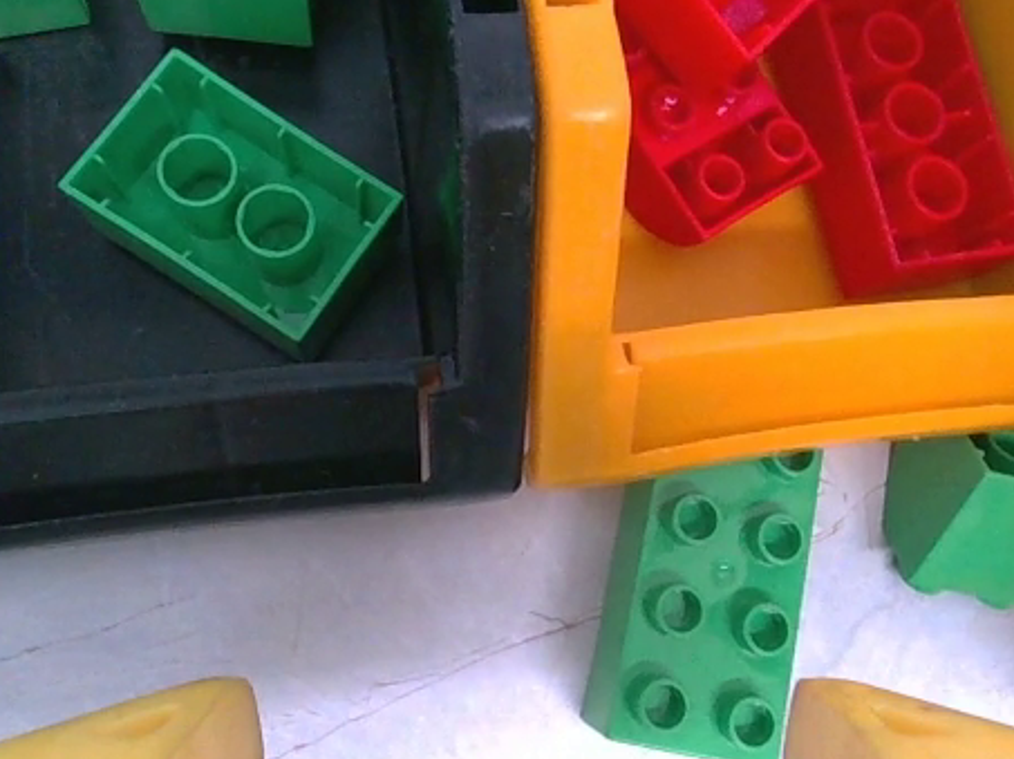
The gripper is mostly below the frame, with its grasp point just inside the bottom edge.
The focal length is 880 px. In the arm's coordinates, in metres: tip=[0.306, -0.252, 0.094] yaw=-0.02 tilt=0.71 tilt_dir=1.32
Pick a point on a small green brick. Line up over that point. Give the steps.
Small green brick: pixel (1001, 511)
Spot straight below the gripper: (444, 677)
Offset right in the picture ~ 0.097 m
Offset up in the picture ~ 0.029 m
Picture right, in the arm's axes = (cos(yaw), sin(yaw)) = (cos(-0.02), sin(-0.02)) = (1.000, -0.020)
Picture up, in the arm's axes = (-sin(yaw), cos(yaw)) = (0.020, 1.000)
Move = offset right * picture right + offset up * picture up = 0.097 * (1.000, -0.020) + 0.029 * (0.020, 1.000) = (0.098, 0.027) m
New position = tip + move = (0.306, -0.252) + (0.098, 0.027) = (0.404, -0.225) m
Length of the move = sqrt(0.098**2 + 0.027**2) = 0.102 m
Lined up before the move (within 0.02 m)? 0.102 >= 0.02, so no
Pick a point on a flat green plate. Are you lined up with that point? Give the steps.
Flat green plate: pixel (708, 621)
Spot straight below the gripper: (444, 677)
Offset right in the picture ~ 0.044 m
Offset up in the picture ~ 0.010 m
Picture right, in the arm's axes = (cos(yaw), sin(yaw)) = (cos(-0.02), sin(-0.02)) = (1.000, -0.020)
Picture up, in the arm's axes = (-sin(yaw), cos(yaw)) = (0.020, 1.000)
Move = offset right * picture right + offset up * picture up = 0.044 * (1.000, -0.020) + 0.010 * (0.020, 1.000) = (0.044, 0.009) m
New position = tip + move = (0.306, -0.252) + (0.044, 0.009) = (0.350, -0.243) m
Length of the move = sqrt(0.044**2 + 0.009**2) = 0.045 m
Lined up (within 0.02 m)? 0.045 >= 0.02, so no
